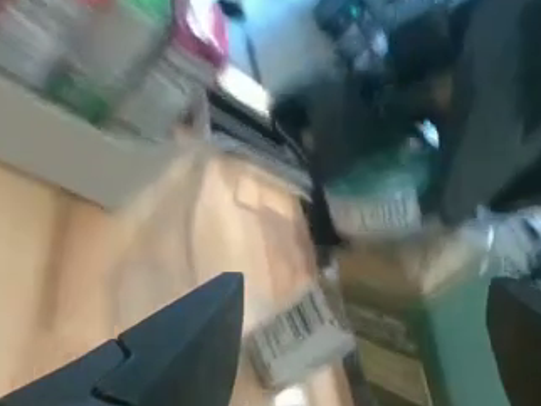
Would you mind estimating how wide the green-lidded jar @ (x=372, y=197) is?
I'd estimate 3.7cm.

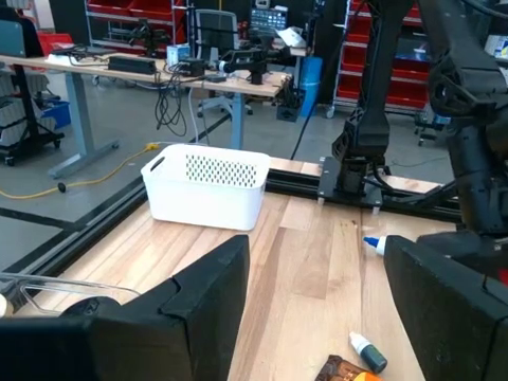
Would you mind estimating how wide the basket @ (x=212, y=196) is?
I'd estimate 18.6cm.

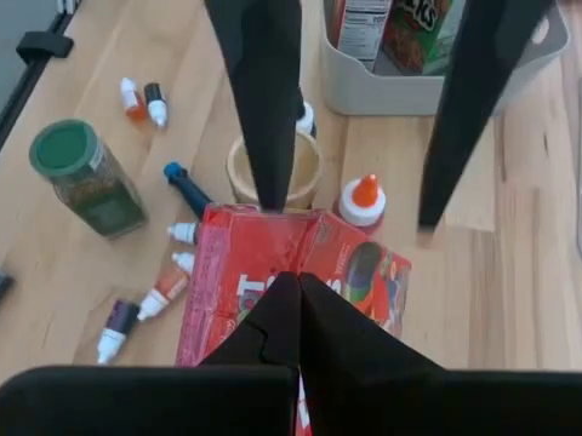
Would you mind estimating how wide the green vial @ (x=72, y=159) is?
I'd estimate 4.6cm.

